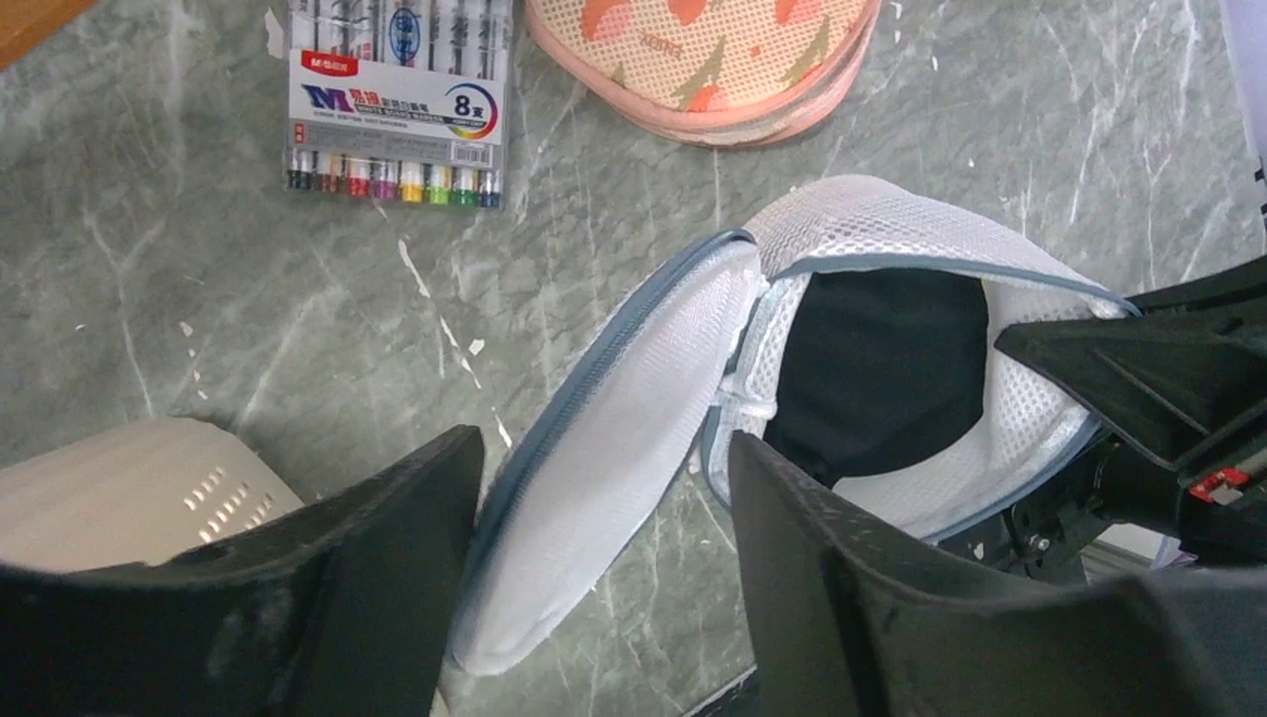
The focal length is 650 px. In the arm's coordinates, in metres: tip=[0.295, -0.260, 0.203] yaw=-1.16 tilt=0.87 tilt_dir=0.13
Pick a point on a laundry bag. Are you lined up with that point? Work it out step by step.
Laundry bag: pixel (723, 73)
Going straight down, the gripper lands at: (601, 435)
Gap right in the image ~ 0.109 m
Gap up in the image ~ 0.154 m
Image right, in the arm's axes = (cos(yaw), sin(yaw)) = (cos(-1.16), sin(-1.16)) = (0.399, -0.917)
Image up, in the arm's axes = (-sin(yaw), cos(yaw)) = (0.917, 0.399)
Move = gap right * image right + gap up * image up = 0.109 * (0.399, -0.917) + 0.154 * (0.917, 0.399) = (0.185, -0.039) m
Target = tip + move = (0.295, -0.260) + (0.185, -0.039) = (0.480, -0.299) m
Distance to move = sqrt(0.185**2 + (-0.039)**2) = 0.189 m
Lined up (within 0.02 m)? 0.189 >= 0.02, so no
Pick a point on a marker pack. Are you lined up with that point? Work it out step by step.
Marker pack: pixel (398, 73)
Going straight down, the gripper lands at: (601, 435)
Gap right in the image ~ -0.049 m
Gap up in the image ~ 0.139 m
Image right, in the arm's axes = (cos(yaw), sin(yaw)) = (cos(-1.16), sin(-1.16)) = (0.399, -0.917)
Image up, in the arm's axes = (-sin(yaw), cos(yaw)) = (0.917, 0.399)
Move = gap right * image right + gap up * image up = -0.049 * (0.399, -0.917) + 0.139 * (0.917, 0.399) = (0.108, 0.100) m
Target = tip + move = (0.295, -0.260) + (0.108, 0.100) = (0.403, -0.160) m
Distance to move = sqrt(0.108**2 + 0.100**2) = 0.147 m
Lined up (within 0.02 m)? 0.147 >= 0.02, so no
